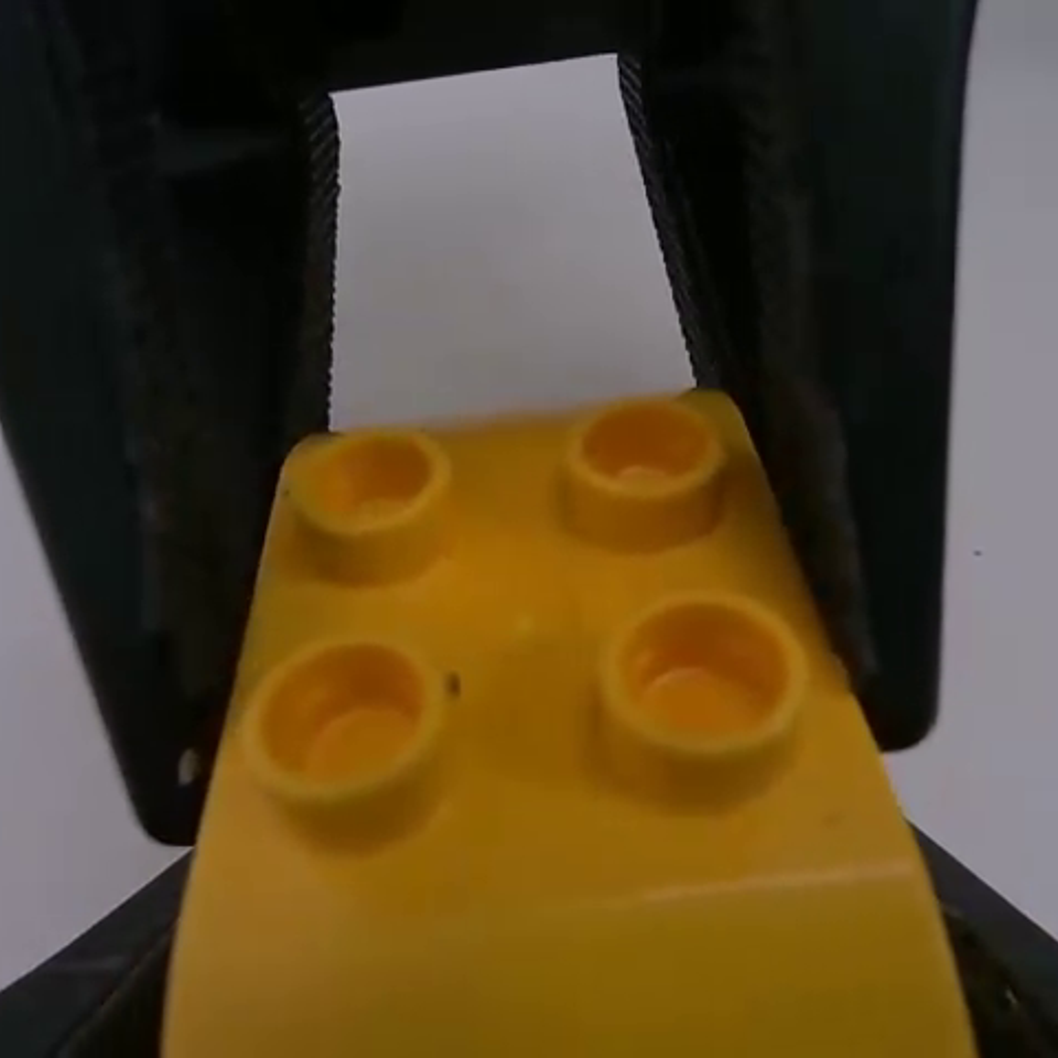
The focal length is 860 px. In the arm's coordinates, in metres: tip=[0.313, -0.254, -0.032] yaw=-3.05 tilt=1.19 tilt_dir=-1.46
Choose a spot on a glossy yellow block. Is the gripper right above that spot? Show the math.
Glossy yellow block: pixel (554, 799)
Where the gripper would land: (554, 849)
Error right in the picture ≈ 0.002 m
Error up in the picture ≈ -0.019 m (as if seen from straight overhead; perspective puts the point's pixel above the landing spot)
Picture right, in the arm's axes = (cos(yaw), sin(yaw)) = (cos(-3.05), sin(-3.05)) = (-0.996, -0.091)
Picture up, in the arm's axes = (-sin(yaw), cos(yaw)) = (0.091, -0.996)
Move = error right × picture right + error up × picture up = 0.002 × (-0.996, -0.091) + (-0.019) × (0.091, -0.996) = (-0.004, 0.019) m
New position = tip + move = (0.313, -0.254) + (-0.004, 0.019) = (0.309, -0.235) m
Length of the move = √((-0.004)² + 0.019²) = 0.019 m
Lined up (within 0.02 m)? 0.019 < 0.02, so yes
